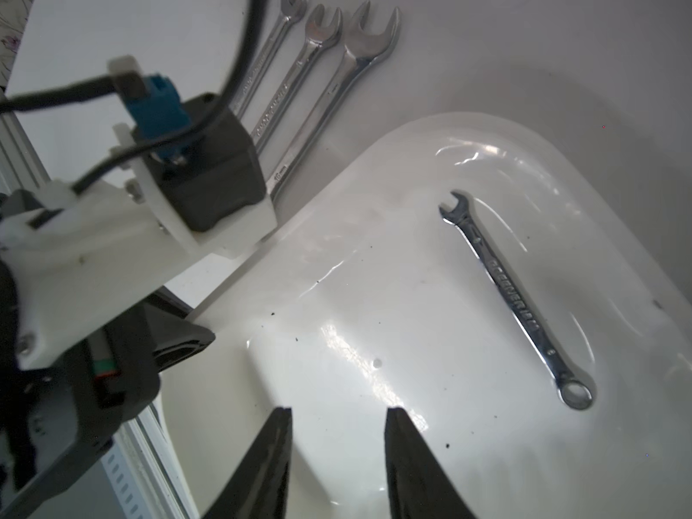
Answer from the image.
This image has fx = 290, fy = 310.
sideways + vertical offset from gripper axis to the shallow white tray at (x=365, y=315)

Shift 0.9 inches right and 1.1 inches down.

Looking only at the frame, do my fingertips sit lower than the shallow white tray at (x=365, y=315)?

Yes.

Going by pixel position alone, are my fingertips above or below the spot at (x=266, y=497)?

The fingertips appear above the spot at (x=266, y=497) in the image.

